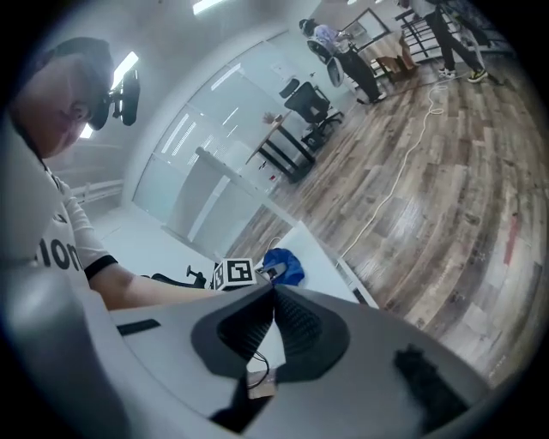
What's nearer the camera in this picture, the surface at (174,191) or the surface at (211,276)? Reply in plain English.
The surface at (174,191), it seems.
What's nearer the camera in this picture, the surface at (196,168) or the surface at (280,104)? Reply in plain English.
The surface at (196,168), it seems.
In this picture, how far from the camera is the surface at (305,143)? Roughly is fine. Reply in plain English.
Roughly 6 feet from the viewpoint.
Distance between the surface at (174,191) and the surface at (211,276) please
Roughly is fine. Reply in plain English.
My estimate is 6 feet.
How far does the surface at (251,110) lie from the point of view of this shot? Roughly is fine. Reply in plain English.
It's 6 feet away.
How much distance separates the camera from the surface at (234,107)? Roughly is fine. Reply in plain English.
I'd estimate 6 feet.
